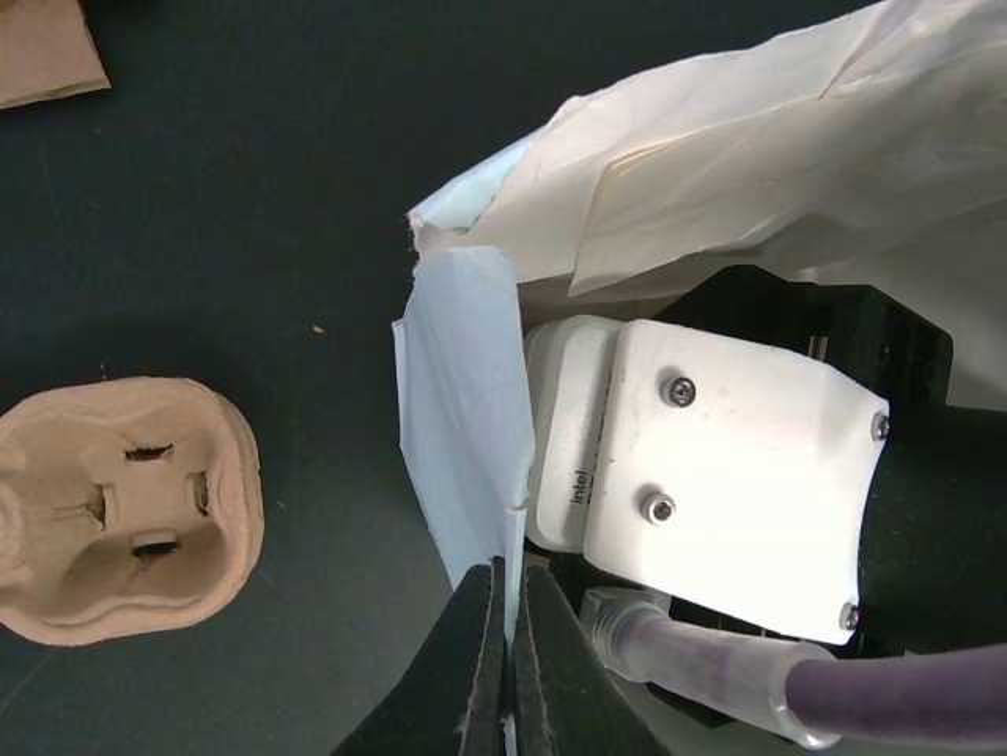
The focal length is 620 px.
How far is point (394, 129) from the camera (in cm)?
34.5
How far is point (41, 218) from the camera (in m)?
0.307
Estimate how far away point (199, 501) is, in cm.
29.9
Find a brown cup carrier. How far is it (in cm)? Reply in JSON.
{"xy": [131, 495], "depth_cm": 29.2}
